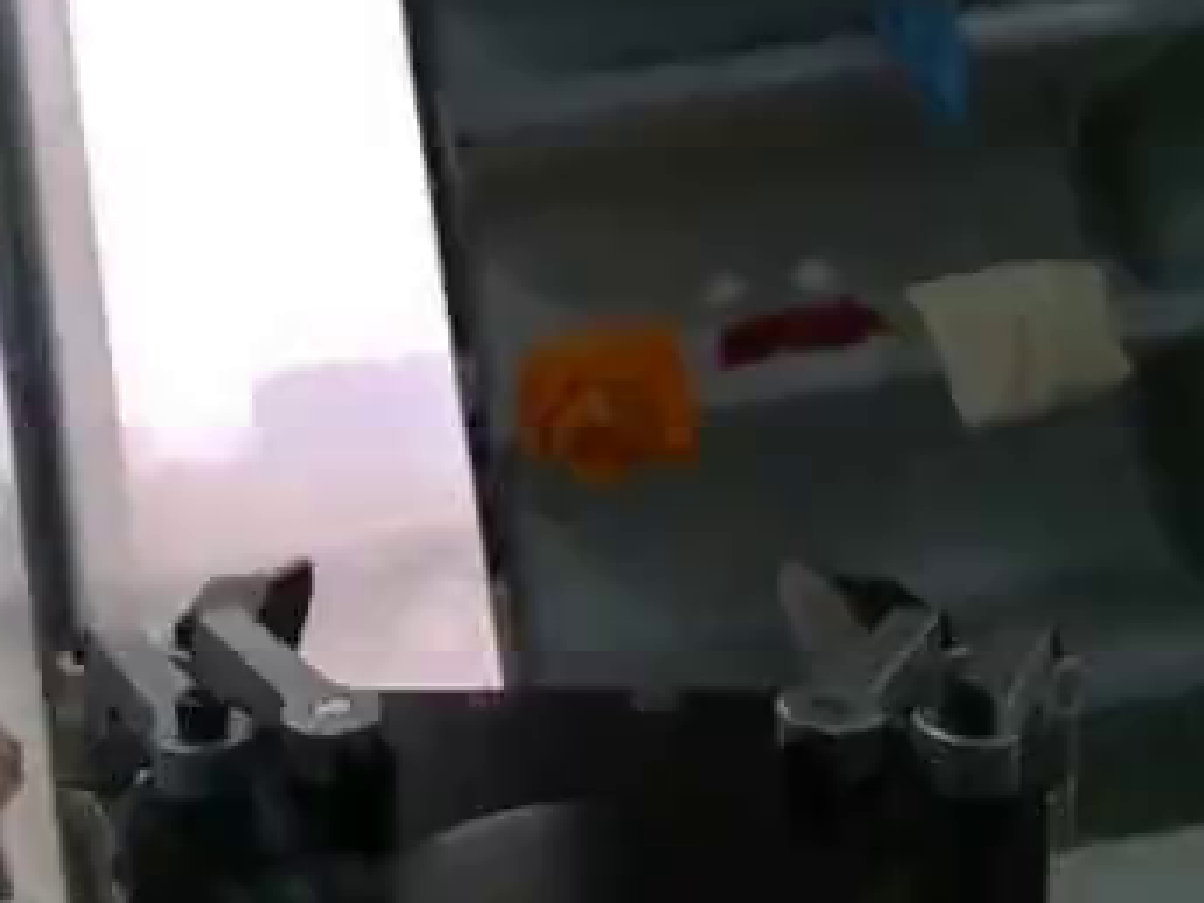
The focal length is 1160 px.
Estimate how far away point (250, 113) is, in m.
1.819
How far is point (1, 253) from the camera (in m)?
1.825
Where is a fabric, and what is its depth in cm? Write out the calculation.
Position in the image: (1023, 334)
Endpoints: (943, 361), (1111, 311)
Apparent span = √((1111 - 943)² + (361 - 311)²) = 175 px
Physical span ≈ 19.0 cm
Distance = focal length · physical span / apparent span = 1160 · 19.0 / 175 = 125.9 cm
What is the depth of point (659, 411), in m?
1.178
